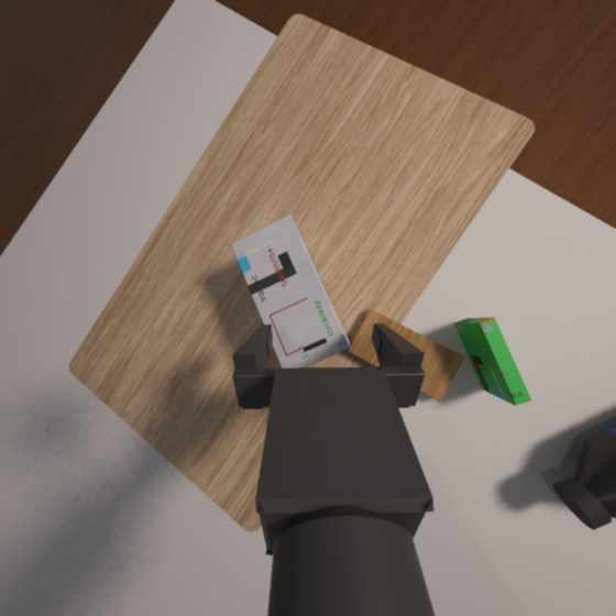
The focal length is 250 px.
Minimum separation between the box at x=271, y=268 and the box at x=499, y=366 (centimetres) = 10.3
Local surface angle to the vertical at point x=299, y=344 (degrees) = 90
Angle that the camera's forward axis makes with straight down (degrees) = 9
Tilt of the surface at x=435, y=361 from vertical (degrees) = 90
